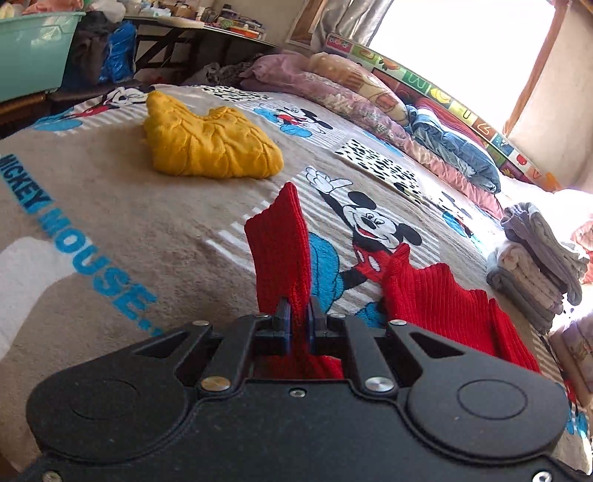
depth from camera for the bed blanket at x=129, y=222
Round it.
9 in
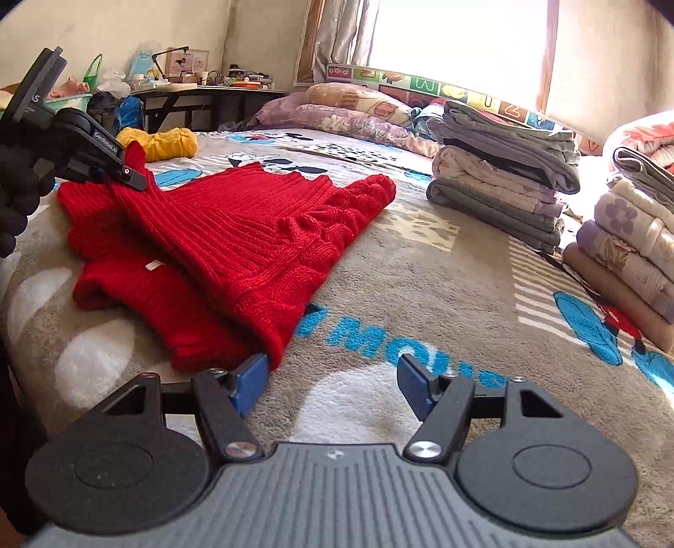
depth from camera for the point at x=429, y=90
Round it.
57 in
